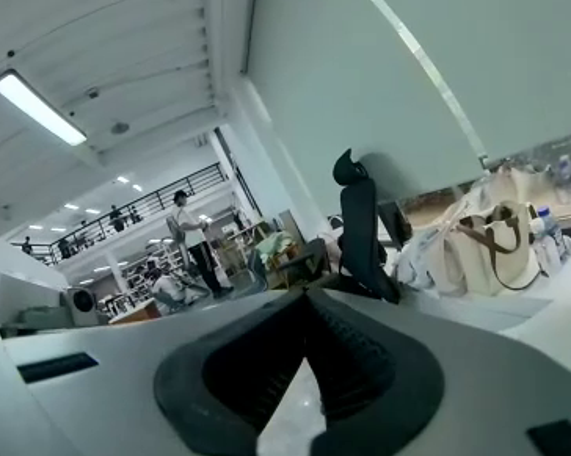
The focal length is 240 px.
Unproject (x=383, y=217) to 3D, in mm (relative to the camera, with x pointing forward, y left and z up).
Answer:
(1490, -648, 57)

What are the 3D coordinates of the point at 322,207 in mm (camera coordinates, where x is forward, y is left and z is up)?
(2243, -354, 190)

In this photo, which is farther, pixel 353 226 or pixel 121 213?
pixel 121 213

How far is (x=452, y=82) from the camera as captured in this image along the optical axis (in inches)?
22.66

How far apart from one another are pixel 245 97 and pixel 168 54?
946 millimetres

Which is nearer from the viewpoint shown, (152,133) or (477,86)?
(477,86)

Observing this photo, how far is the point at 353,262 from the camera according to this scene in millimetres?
1248

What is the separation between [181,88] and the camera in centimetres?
247.8

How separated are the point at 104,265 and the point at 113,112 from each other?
3.640 m

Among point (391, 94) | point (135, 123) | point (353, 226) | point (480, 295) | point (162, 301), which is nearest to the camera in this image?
point (480, 295)

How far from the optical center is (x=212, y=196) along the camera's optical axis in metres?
4.393

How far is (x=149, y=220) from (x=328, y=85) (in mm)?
4544

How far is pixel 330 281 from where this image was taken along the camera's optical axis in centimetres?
92.6

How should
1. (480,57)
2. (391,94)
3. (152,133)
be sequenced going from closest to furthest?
(480,57) → (391,94) → (152,133)

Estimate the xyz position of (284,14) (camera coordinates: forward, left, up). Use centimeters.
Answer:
(112.9, 3.1, 136.1)

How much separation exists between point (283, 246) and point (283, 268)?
0.833m

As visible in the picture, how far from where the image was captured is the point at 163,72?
6.811 ft

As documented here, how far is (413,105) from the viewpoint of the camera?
30.56 inches

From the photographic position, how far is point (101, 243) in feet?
14.585

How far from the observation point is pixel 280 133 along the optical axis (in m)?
2.269

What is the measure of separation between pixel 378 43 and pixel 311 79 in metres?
0.639

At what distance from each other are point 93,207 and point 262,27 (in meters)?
4.917

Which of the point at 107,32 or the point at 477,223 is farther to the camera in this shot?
the point at 107,32
